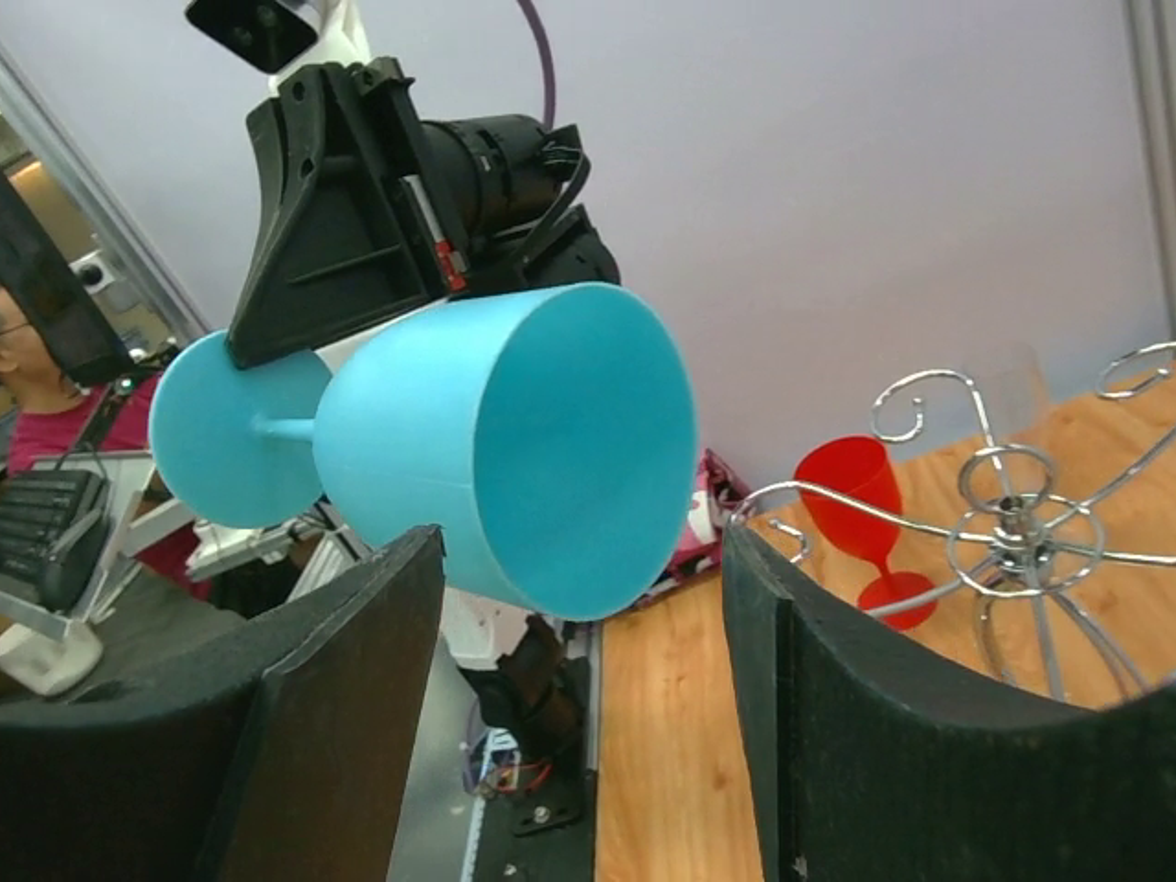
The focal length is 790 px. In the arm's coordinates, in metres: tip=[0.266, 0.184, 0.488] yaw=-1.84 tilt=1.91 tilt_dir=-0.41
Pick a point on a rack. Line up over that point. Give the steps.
Rack: at (1028, 550)
Where the gripper would land: below the picture
Error right in the picture: about 0.121 m
Error up in the picture: about 0.130 m
Picture right, in the arm's axes = (cos(yaw), sin(yaw)) = (cos(-1.84), sin(-1.84)) = (-0.266, -0.964)
Picture up, in the arm's axes = (-sin(yaw), cos(yaw)) = (0.964, -0.266)
Move = error right * picture right + error up * picture up = 0.121 * (-0.266, -0.964) + 0.130 * (0.964, -0.266) = (0.093, -0.151) m
New position = tip + move = (0.266, 0.184) + (0.093, -0.151) = (0.359, 0.033) m
Distance to move = sqrt(0.093^2 + (-0.151)^2) = 0.177 m
Lined up before the move (within 0.02 m)? 0.177 >= 0.02, so no
